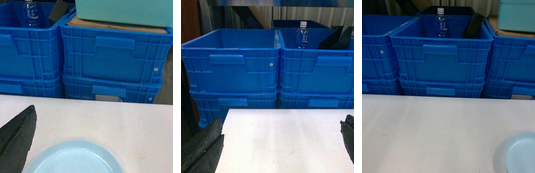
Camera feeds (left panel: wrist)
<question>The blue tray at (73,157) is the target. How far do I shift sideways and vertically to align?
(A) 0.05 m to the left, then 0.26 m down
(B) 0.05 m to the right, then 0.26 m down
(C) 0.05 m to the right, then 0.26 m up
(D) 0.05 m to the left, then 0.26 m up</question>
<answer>A</answer>
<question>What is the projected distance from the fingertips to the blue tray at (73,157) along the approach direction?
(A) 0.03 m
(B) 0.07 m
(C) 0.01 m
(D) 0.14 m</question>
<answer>D</answer>
